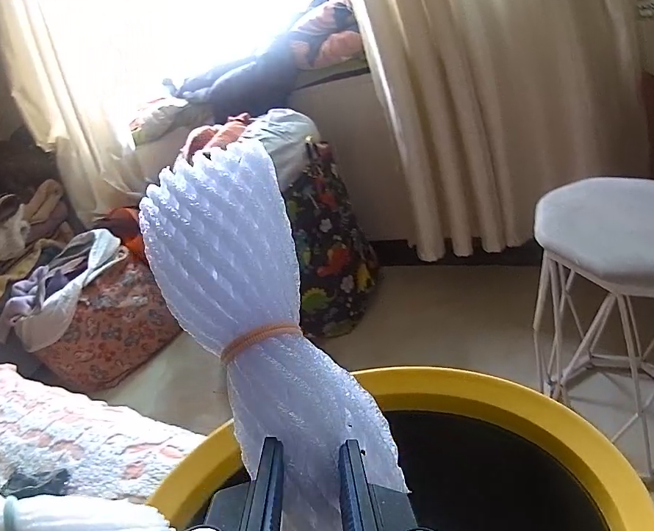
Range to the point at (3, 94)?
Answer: Roughly 1702mm from the viewpoint.
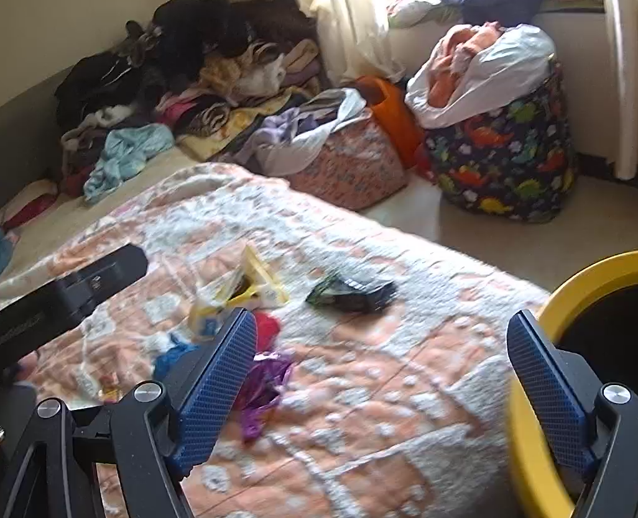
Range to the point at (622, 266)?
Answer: Roughly 228mm from the viewpoint.
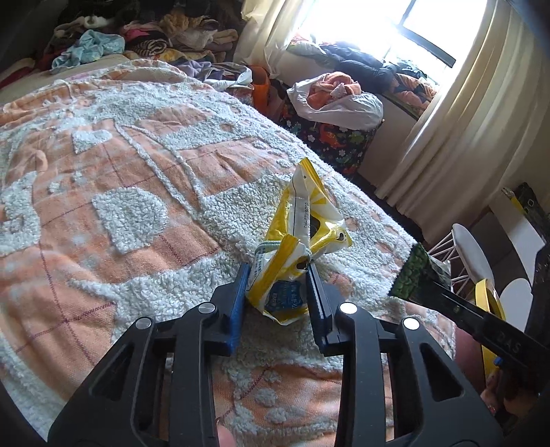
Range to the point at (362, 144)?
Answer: Roughly 935mm from the viewpoint.
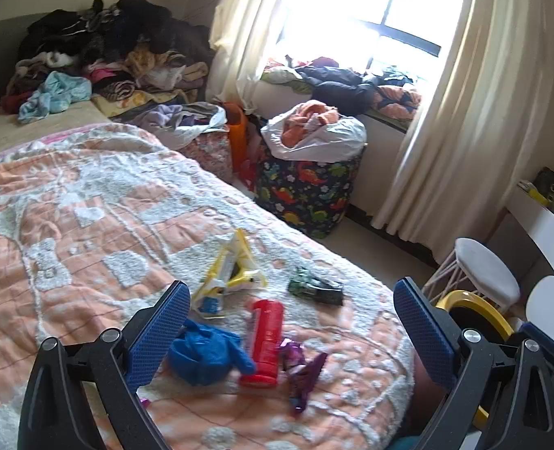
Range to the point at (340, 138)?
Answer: Roughly 1022mm from the viewpoint.
